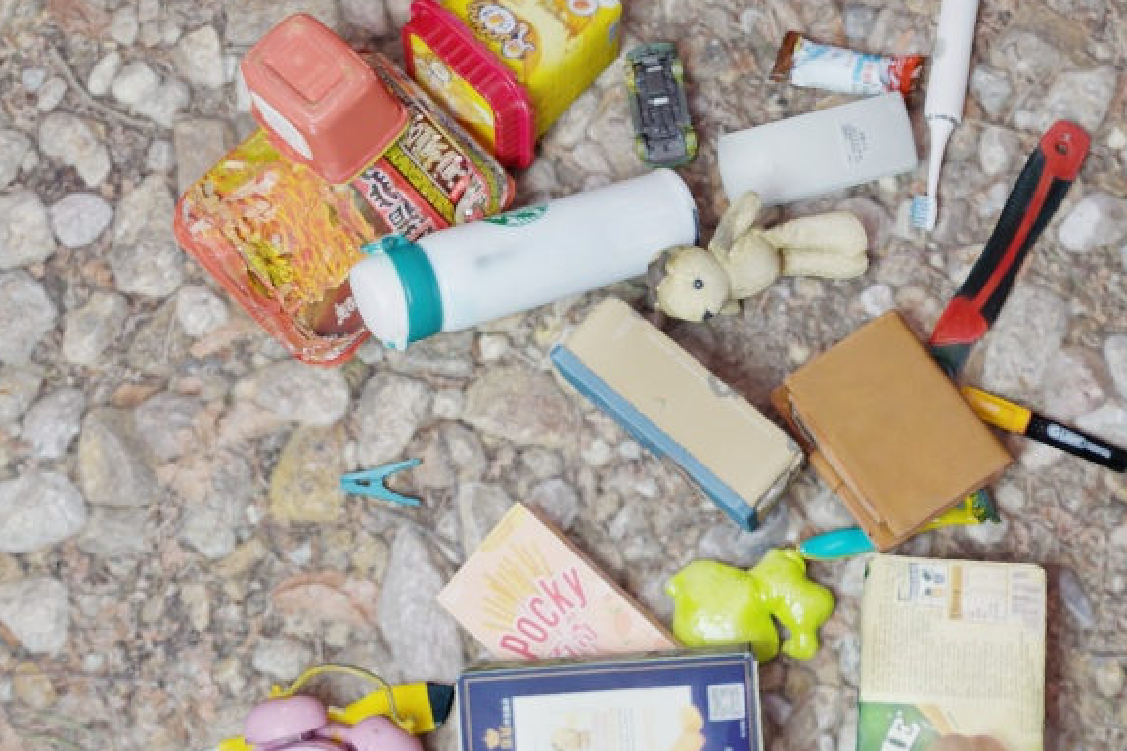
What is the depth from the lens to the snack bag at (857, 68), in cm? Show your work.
Edge pixels: (776, 56), (916, 82)
Actual size parallel to the image plane ≈ 10.0 cm
Size in pixels = √((916 - 776)² + (82 - 56)²) = 142 px
Focal length ≈ 1800 px
Depth = focal length × actual size / size in pixels = 1800 × 10.0 / 142 = 126.8 cm
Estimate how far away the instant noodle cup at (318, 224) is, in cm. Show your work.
Edge pixels: (236, 304), (441, 108)
Actual size parallel to the image plane ≈ 19.1 cm
Size in pixels = √((441 - 236)² + (304 - 108)²) = 284 px
Depth = focal length × actual size / size in pixels = 1800 × 19.1 / 284 = 121.1 cm
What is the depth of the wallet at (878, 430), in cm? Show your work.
Edge pixels: (827, 350), (951, 508)
Actual size parallel to the image plane ≈ 13.0 cm
Size in pixels = √((951 - 827)² + (508 - 350)²) = 201 px
Depth = focal length × actual size / size in pixels = 1800 × 13.0 / 201 = 116.4 cm
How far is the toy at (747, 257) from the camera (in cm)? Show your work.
Edge pixels: (652, 290), (866, 229)
Actual size parallel to the image plane ≈ 14.6 cm
Size in pixels = √((866 - 652)² + (290 - 229)²) = 223 px
Depth = focal length × actual size / size in pixels = 1800 × 14.6 / 223 = 117.8 cm
